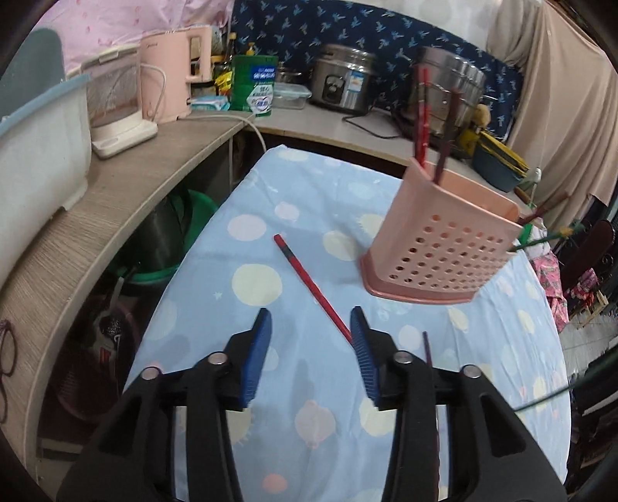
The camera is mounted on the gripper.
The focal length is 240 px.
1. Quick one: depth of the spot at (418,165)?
Roughly 7.2 inches
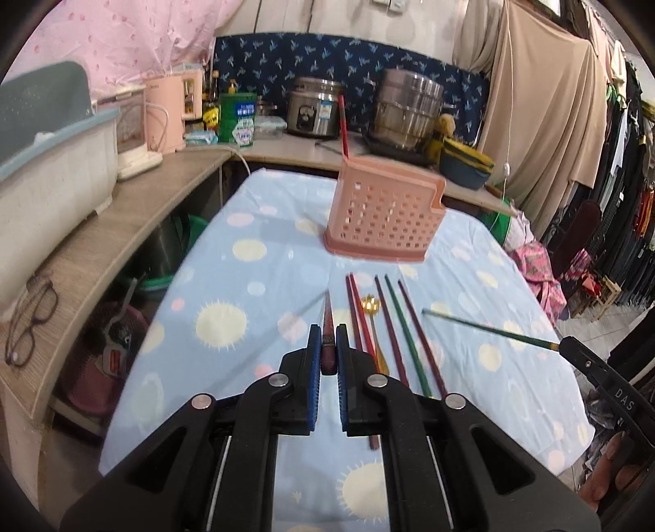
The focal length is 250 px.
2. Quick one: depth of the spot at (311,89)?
Roughly 31.7 inches
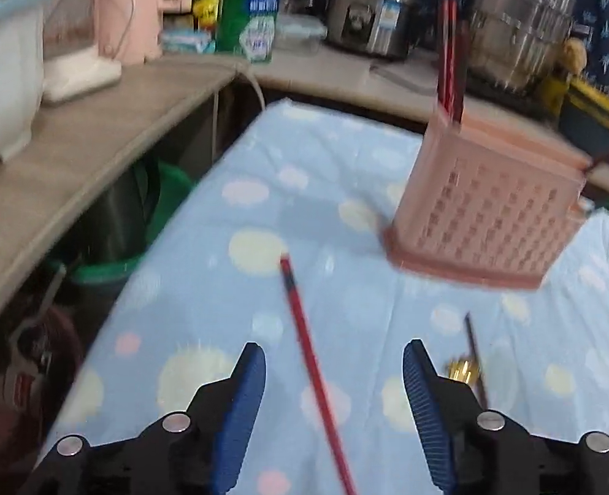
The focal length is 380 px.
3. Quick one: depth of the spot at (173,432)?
Roughly 2.8 inches
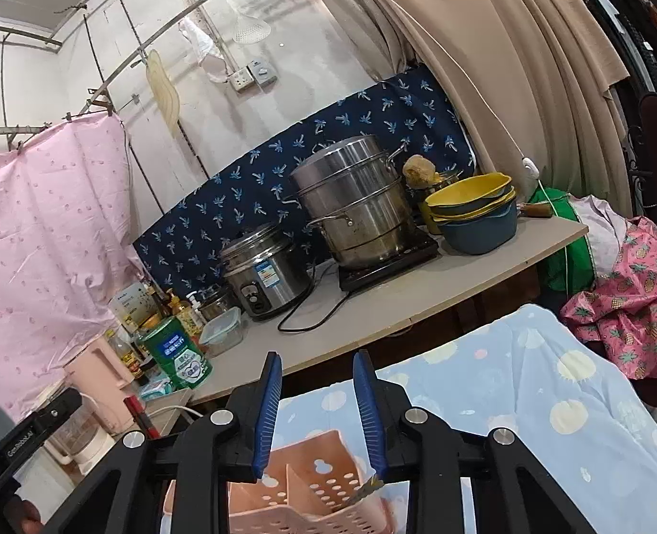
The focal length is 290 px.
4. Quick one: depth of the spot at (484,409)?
Roughly 12.1 inches
